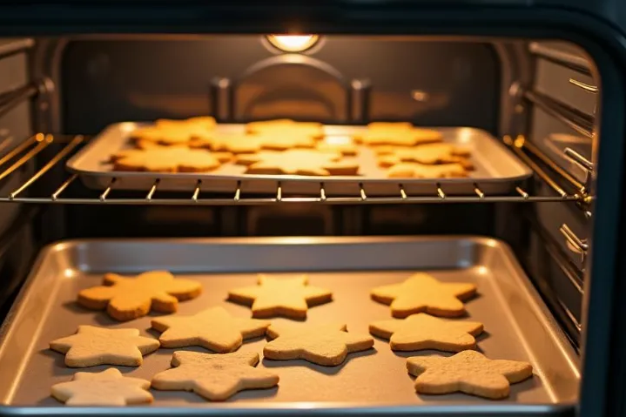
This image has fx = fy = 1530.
- How far away does the star-shaped cookie near 213,374 sit from the point where this was shot?
A) 105.2 centimeters B) 228.9 centimeters
- A
- depth from camera for the lower baking tray near 302,385
A) 218.1 centimeters B) 106.2 centimeters
- B
- Give me the longest visible dimension of the star-shaped cookie near 213,374.
A) 13.3 centimeters B) 8.5 centimeters C) 5.4 centimeters
- B
- So how long's the baked biscuit near 467,374?
A) 12.8 centimeters B) 5.6 centimeters C) 8.4 centimeters D) 19.4 centimeters
- C
